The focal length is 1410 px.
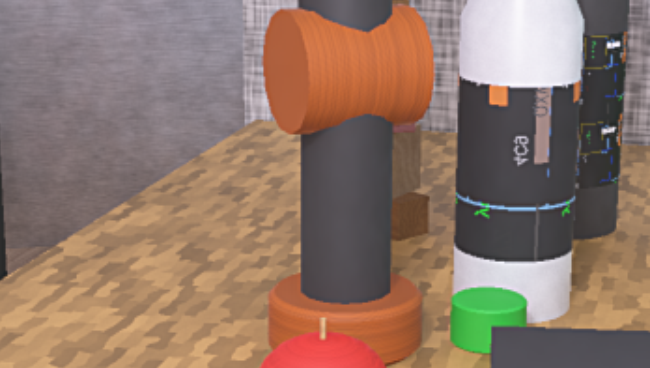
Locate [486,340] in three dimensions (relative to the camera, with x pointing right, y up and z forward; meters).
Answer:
(0.094, -0.092, 0.817)

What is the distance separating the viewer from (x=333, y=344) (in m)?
0.666

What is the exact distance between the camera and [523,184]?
0.846 meters

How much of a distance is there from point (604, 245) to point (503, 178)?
21.2cm

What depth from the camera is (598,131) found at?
3.361ft

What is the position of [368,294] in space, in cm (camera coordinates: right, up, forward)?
(2.5, -6.3, 80.4)

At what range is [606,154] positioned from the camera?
3.390 feet

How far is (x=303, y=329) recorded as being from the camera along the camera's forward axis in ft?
2.603

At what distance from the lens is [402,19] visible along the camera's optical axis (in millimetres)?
781

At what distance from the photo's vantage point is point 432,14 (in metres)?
1.373

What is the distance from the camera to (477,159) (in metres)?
0.855

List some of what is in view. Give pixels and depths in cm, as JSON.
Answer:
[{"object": "bottle", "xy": [520, 98], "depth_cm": 83.3}, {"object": "cylinder", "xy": [484, 314], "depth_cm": 81.3}]
